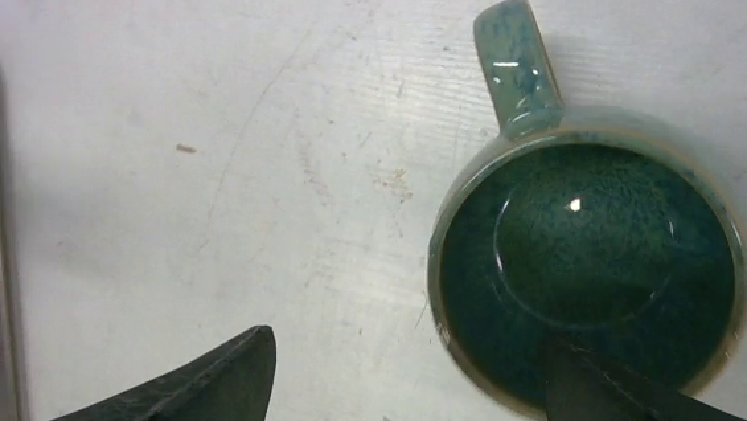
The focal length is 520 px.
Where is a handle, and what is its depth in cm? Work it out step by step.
Location: (508, 43)
Opposite edges: (495, 5), (530, 111)
Size in pixels = √((530 − 495)² + (111 − 5)²) = 112 px
Actual size ≈ 3.5 cm
Distance = focal length × actual size ÷ size in pixels = 520 × 3.5 ÷ 112 = 16.2 cm
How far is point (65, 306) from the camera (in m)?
0.342
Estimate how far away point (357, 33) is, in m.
0.237
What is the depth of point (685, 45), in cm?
19.8
